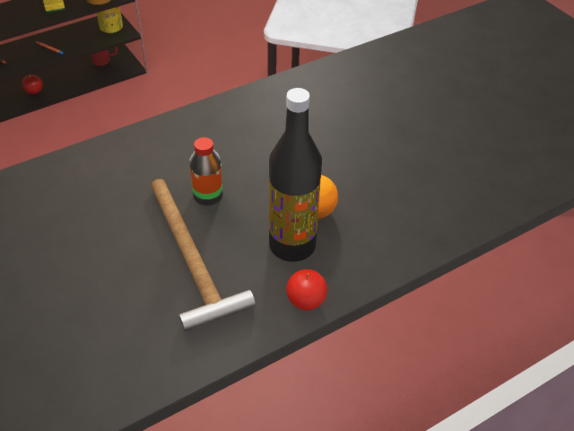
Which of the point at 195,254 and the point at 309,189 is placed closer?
the point at 309,189

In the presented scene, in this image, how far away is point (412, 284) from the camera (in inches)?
44.24

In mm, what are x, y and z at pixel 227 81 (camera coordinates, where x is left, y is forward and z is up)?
(229, 2754, 514)

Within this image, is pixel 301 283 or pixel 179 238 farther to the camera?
pixel 179 238

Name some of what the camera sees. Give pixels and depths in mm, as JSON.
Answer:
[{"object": "bottle", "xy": [294, 184], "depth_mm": 1014}]

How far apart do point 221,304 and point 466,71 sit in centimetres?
77.6

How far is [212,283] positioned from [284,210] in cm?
15.7

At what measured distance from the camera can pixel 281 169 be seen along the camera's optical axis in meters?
1.005

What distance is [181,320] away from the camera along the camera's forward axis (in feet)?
3.393

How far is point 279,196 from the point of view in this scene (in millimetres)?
1042

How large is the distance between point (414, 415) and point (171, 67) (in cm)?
165.2

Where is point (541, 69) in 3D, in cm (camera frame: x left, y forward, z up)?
(-53.2, 150.2, 30.5)

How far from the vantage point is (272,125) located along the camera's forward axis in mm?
1365

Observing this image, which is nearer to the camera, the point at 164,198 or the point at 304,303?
the point at 304,303

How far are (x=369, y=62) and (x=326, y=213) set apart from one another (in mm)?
474

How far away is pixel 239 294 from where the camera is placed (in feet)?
3.489

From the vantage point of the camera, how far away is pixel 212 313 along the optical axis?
104.3cm

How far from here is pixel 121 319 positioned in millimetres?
1061
